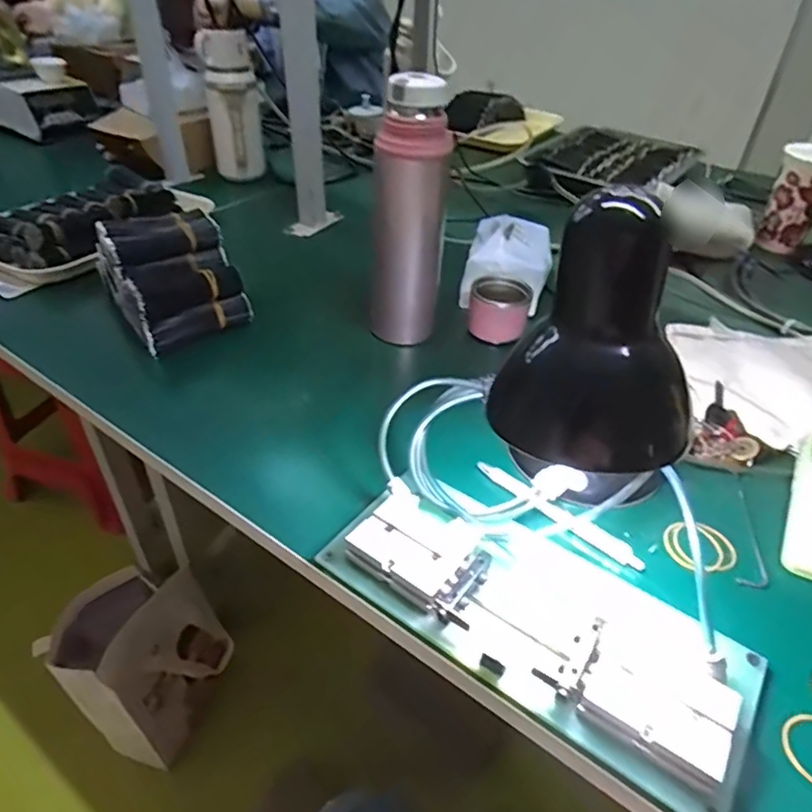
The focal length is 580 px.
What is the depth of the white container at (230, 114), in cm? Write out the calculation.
Edge pixels: (219, 30), (247, 181)
Actual size ≈ 26.0 cm
Apparent size = √((247 − 219)² + (181 − 30)²) = 154 px
Distance = focal length × actual size ÷ apparent size = 580 × 26.0 ÷ 154 = 97.9 cm
